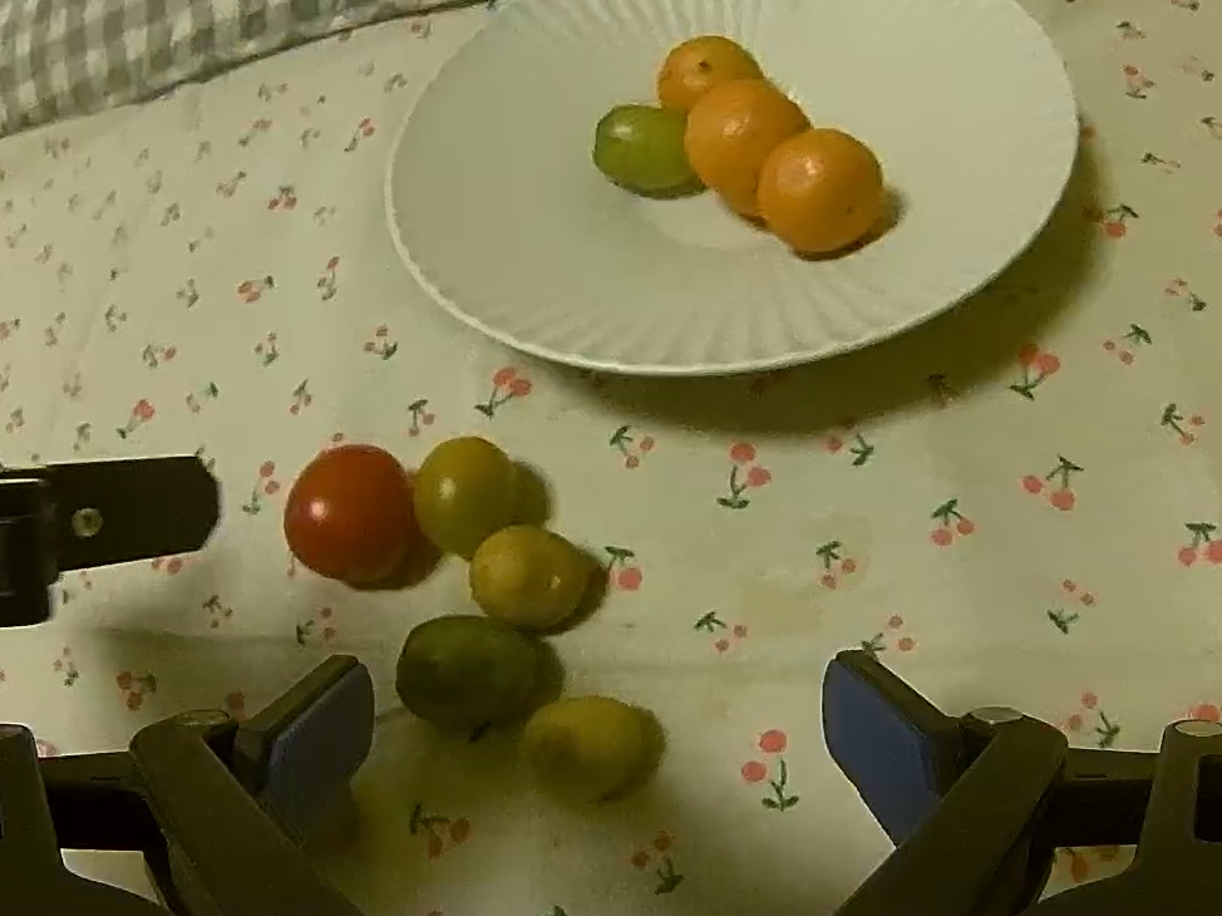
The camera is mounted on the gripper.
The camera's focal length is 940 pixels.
Left/right direction to push the white ribbed plate @ (976, 57) to the red tomato @ (351, 515): left.
In this photo, the way the dark green fruit @ (471, 674) must go, left or right, to reach the white ribbed plate @ (976, 57) is right.
The way the red tomato @ (351, 515) must go, vertically in the frame, to land at the white ribbed plate @ (976, 57) is up.
